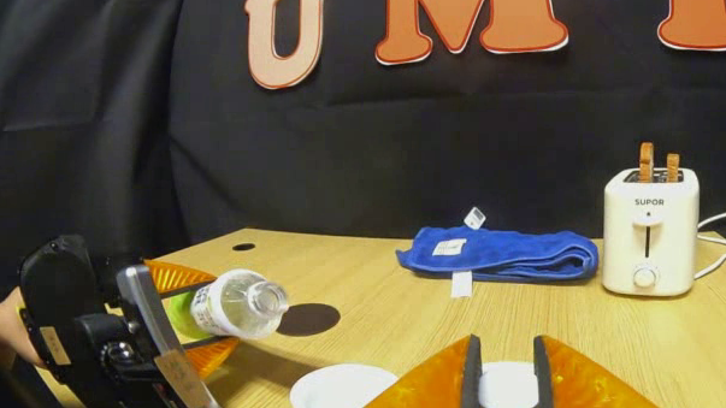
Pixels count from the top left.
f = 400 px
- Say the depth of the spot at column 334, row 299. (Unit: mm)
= 552
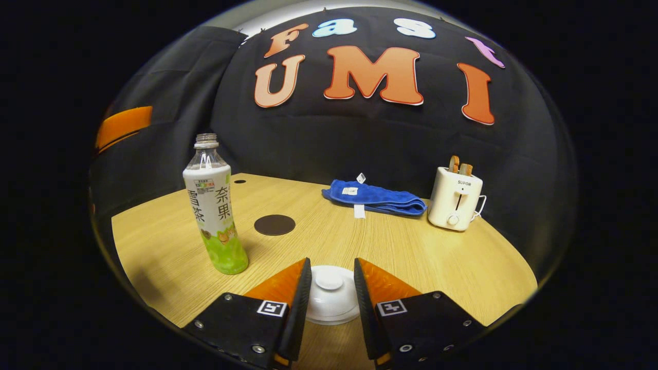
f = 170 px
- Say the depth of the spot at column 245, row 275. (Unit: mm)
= 186
